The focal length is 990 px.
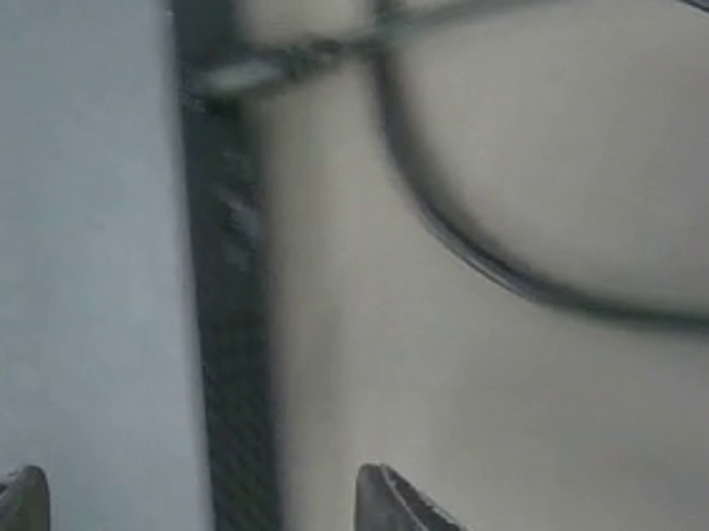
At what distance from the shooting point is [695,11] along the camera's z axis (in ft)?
0.507

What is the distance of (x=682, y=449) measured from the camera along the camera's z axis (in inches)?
6.22

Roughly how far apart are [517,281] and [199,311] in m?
0.055

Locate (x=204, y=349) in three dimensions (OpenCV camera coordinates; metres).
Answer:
(-0.027, 0.015, 0.176)

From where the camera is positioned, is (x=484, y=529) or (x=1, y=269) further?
(x=1, y=269)

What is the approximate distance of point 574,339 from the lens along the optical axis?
0.165m

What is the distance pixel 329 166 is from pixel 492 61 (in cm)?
3.5

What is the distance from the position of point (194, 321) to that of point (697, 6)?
3.70 inches

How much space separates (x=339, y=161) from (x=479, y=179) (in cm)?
2.8

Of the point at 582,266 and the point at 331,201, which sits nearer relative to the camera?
the point at 582,266

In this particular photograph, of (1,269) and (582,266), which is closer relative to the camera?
(582,266)

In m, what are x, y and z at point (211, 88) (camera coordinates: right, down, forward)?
(-0.026, -0.031, 0.175)

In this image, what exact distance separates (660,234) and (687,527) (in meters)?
0.046

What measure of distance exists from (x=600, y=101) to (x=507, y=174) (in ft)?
0.060

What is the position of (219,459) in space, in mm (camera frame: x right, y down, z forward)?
(-25, 36, 176)

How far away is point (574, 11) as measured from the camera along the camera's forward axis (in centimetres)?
16.3

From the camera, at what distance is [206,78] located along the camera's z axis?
17.5 cm

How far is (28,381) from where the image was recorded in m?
0.195

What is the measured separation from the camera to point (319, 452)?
0.191 m

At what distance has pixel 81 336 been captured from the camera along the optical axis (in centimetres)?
18.7

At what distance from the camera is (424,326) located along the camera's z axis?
0.179m
